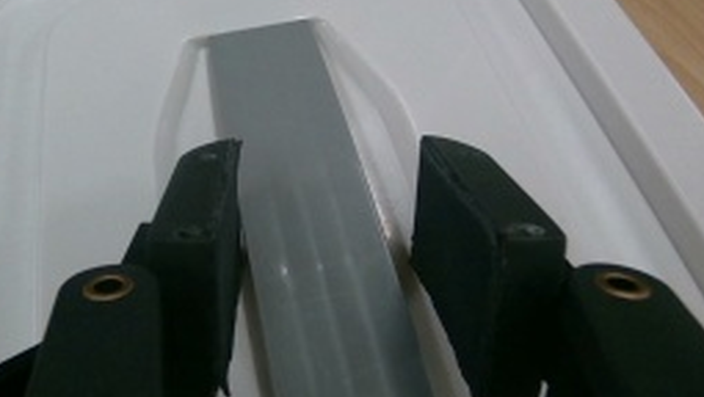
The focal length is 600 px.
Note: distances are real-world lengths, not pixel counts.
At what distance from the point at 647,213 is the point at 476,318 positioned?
2.36 inches

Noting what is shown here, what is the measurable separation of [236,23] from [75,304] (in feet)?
0.319

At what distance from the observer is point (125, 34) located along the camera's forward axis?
137 millimetres

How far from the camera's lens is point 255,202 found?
9.9cm

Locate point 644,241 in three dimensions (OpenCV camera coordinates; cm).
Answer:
(5.3, 0.8, 11.8)

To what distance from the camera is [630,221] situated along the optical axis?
120 millimetres

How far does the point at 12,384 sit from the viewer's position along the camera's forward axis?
0.191 ft

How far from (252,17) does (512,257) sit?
0.315 ft

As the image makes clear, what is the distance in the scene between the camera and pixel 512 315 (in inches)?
2.99

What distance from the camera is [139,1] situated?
0.475 ft

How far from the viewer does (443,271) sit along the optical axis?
0.088 meters

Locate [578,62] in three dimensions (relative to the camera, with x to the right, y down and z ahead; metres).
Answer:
(0.054, -0.033, 0.149)

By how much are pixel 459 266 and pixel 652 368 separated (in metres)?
0.027

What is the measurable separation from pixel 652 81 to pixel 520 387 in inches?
3.76

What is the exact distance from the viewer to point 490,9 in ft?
0.532

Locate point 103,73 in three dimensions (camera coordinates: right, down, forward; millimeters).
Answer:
(-56, -28, 129)

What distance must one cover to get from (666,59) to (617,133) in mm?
218

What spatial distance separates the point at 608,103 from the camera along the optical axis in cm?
14.0
